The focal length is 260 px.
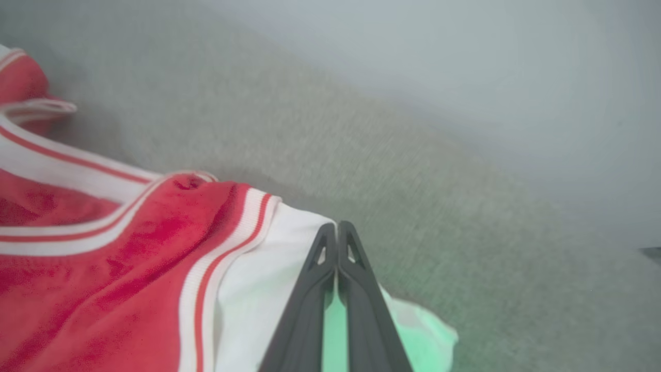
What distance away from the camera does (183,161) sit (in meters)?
0.18

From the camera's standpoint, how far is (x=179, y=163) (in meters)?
0.18
